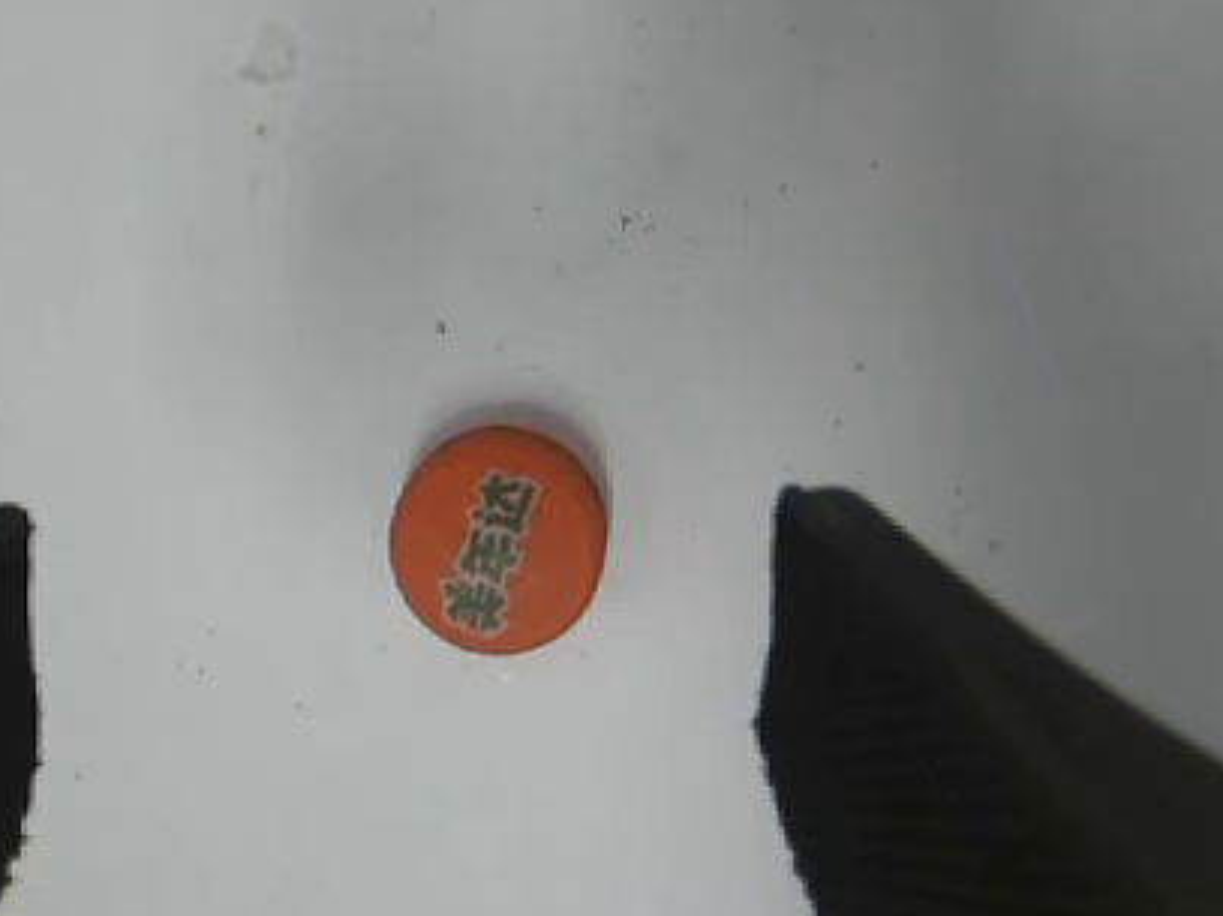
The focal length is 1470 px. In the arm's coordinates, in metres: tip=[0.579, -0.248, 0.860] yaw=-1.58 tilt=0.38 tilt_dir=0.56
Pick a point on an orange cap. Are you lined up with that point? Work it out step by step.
Orange cap: at (503, 515)
Going straight down, the gripper lands at: (517, 420)
Offset right in the image ≈ -0.001 m
Offset up in the image ≈ -0.012 m
Image right, in the arm's axes = (cos(yaw), sin(yaw)) = (cos(-1.58), sin(-1.58)) = (-0.009, -1.000)
Image up, in the arm's axes = (-sin(yaw), cos(yaw)) = (1.000, -0.009)
Move = offset right × image right + offset up × image up = -0.001 × (-0.009, -1.000) + (-0.012) × (1.000, -0.009) = (-0.012, 0.001) m
New position = tip + move = (0.579, -0.248) + (-0.012, 0.001) = (0.567, -0.247) m
Length of the move = √((-0.012)² + 0.001²) = 0.012 m
Lined up (within 0.02 m)? 0.012 < 0.02, so yes
